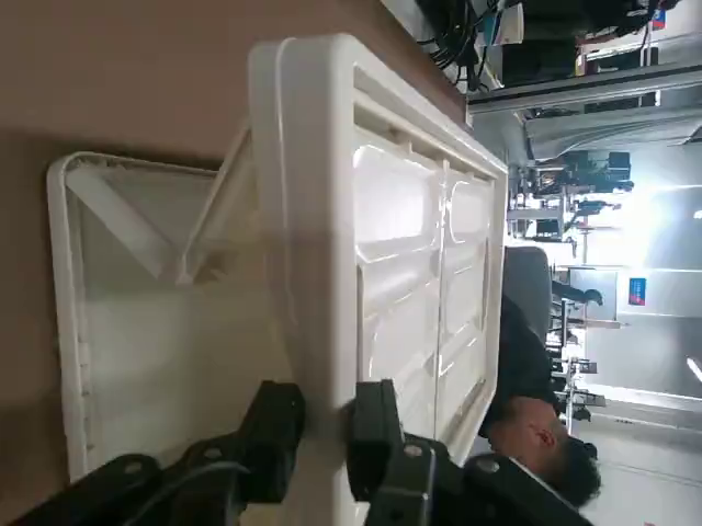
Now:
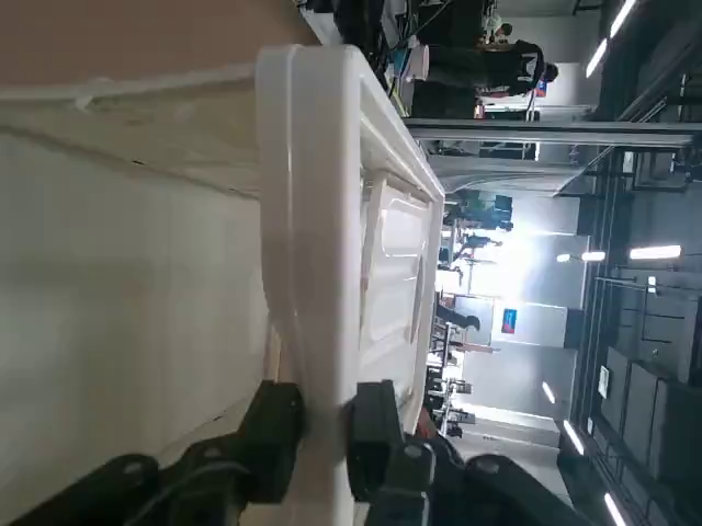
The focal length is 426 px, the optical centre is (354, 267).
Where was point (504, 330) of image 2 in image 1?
[631, 302]
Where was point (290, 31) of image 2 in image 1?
[371, 22]
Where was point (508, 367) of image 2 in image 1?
[640, 343]
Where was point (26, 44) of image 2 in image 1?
[135, 97]
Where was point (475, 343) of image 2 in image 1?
[598, 319]
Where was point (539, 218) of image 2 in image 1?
[666, 171]
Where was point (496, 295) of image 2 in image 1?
[618, 264]
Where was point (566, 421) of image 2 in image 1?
out of view
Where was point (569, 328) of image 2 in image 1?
out of view
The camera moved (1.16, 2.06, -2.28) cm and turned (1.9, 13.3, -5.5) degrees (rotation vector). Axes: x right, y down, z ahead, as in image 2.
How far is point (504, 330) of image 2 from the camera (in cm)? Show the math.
Same point in image 1: (631, 302)
Lens distortion: small
Without the rotation = (631, 302) rotated by (-1.9, -13.3, 5.5) degrees = (503, 331)
Disparity in x = 503 − 504 = -1 px, too small to triangulate
Depth ≈ 707.6 cm
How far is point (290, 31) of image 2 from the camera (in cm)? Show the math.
Same point in image 1: (371, 22)
Lens distortion: small
Without the rotation = (371, 22) rotated by (-1.9, -13.3, 5.5) degrees = (295, 36)
Disparity in x = 295 − 290 = 5 px, too small to triangulate
Depth ≈ 59.0 cm
